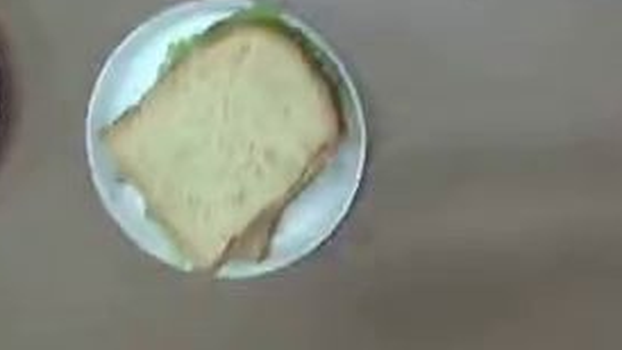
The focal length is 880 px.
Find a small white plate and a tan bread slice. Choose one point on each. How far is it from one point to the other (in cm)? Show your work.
Small white plate: at (312, 217), depth ≈ 59.9 cm
Tan bread slice: at (232, 135), depth ≈ 53.0 cm
Offset across the image ≈ 6.8 cm
Depth offset = 59.9 - 53.0 = 6.9 cm
Total distance = √(offset across the image² + depth offset²) = √(6.8² + 6.9²) = 9.7 cm
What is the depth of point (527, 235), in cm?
60.8
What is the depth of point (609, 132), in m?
0.596
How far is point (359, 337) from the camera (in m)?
0.622
